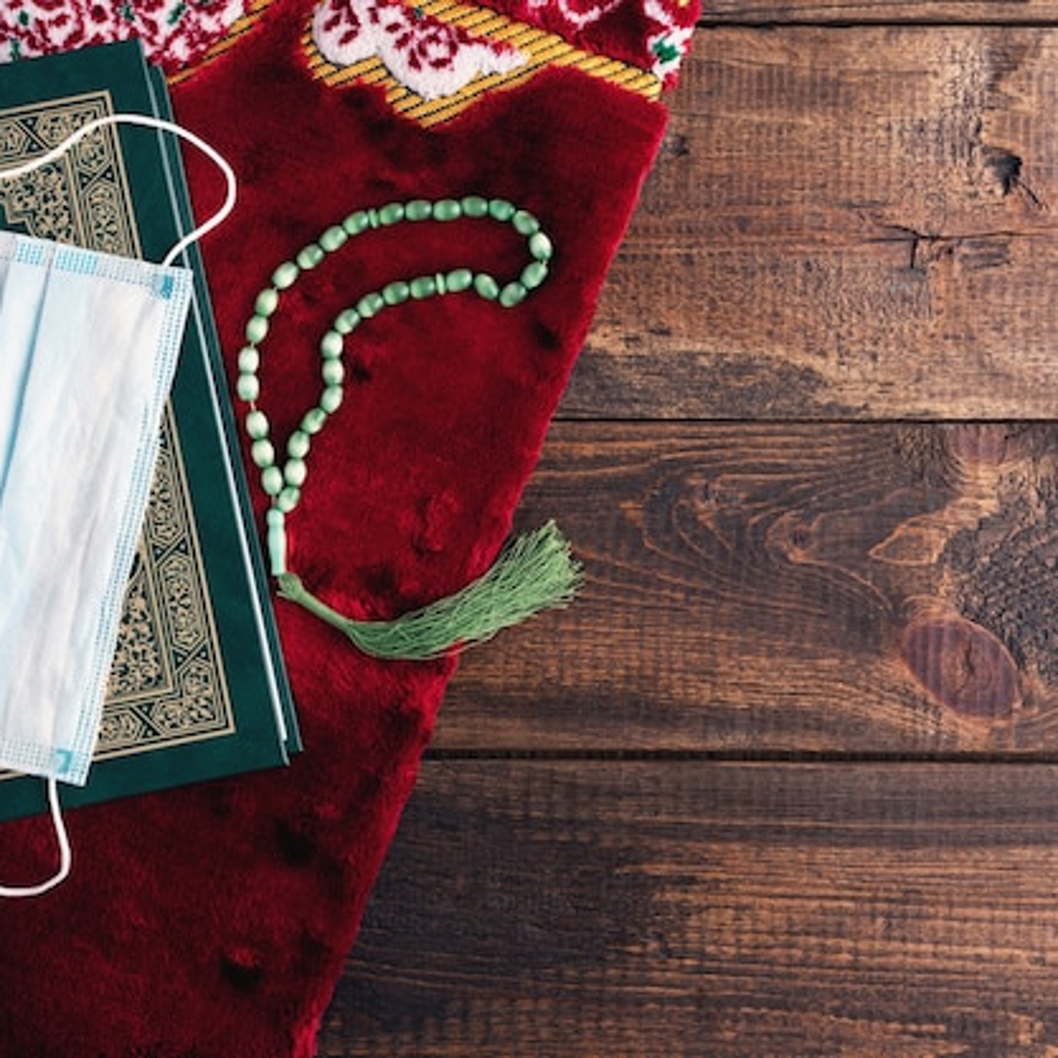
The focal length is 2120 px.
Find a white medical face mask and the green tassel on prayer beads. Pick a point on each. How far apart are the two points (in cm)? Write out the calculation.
White medical face mask: at (6, 496), depth ≈ 69.7 cm
Green tassel on prayer beads: at (468, 607), depth ≈ 74.9 cm
Difference in the image plane ≈ 15.8 cm
Depth difference = 74.9 - 69.7 = 5.2 cm
Total distance = √(difference in the image plane² + depth difference²) = √(15.8² + 5.2²) = 16.6 cm
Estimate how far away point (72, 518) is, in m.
0.698
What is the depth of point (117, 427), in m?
0.698
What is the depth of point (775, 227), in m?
0.769
